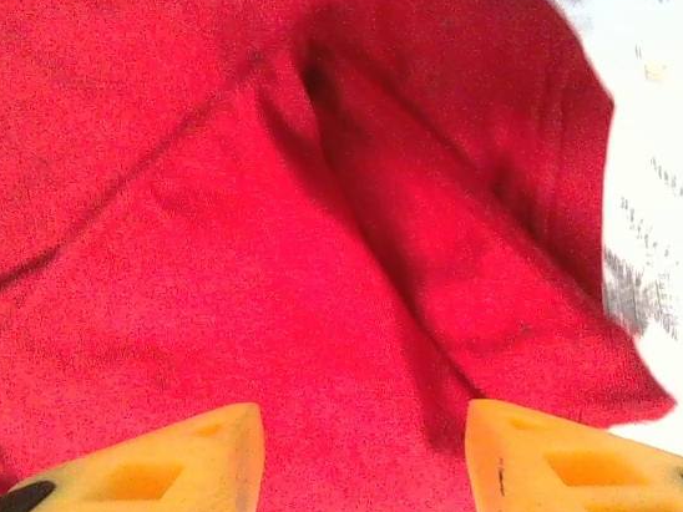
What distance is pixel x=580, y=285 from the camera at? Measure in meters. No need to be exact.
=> 0.17 m
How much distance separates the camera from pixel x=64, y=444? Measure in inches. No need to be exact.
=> 8 in
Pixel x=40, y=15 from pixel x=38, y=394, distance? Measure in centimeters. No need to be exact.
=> 16 cm
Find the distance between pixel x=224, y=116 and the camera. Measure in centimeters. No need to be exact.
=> 19 cm
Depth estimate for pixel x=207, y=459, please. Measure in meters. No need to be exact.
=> 0.07 m
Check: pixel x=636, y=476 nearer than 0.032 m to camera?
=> no
